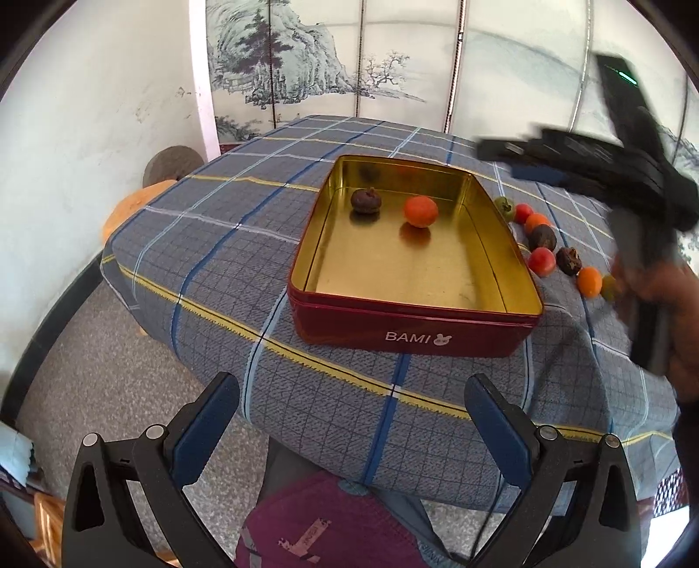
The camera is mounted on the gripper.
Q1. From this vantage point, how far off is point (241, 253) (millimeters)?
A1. From the lens, point (241, 253) is about 246 mm away.

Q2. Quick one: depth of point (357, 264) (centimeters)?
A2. The estimated depth of point (357, 264) from the camera is 24 cm.

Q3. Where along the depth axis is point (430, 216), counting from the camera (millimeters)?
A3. Point (430, 216) has a depth from the camera of 263 mm.

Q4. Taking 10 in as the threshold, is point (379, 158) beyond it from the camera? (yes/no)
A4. yes

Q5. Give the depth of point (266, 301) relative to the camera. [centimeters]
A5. In camera coordinates, point (266, 301) has a depth of 21 cm.

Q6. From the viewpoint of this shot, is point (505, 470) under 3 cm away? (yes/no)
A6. no

